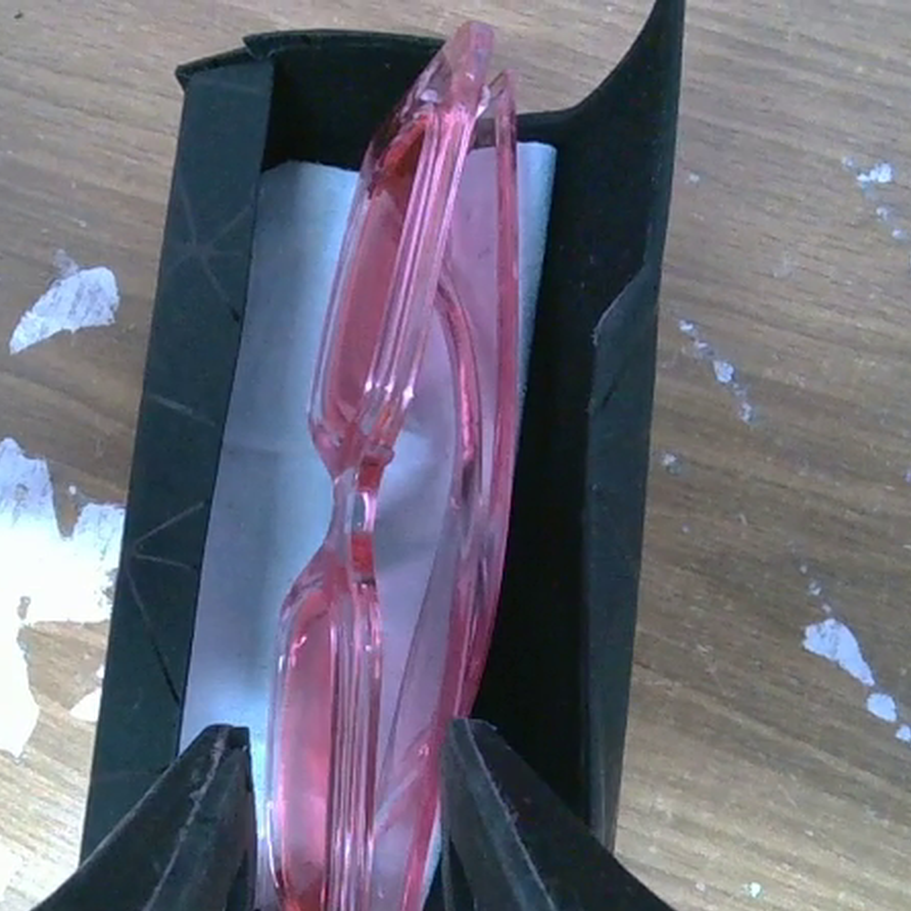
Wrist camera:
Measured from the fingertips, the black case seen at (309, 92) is 4.4 inches away.
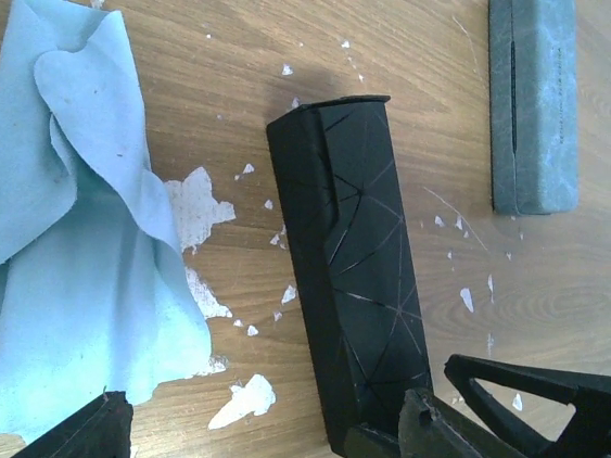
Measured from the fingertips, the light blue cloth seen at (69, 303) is 3.0 inches away.
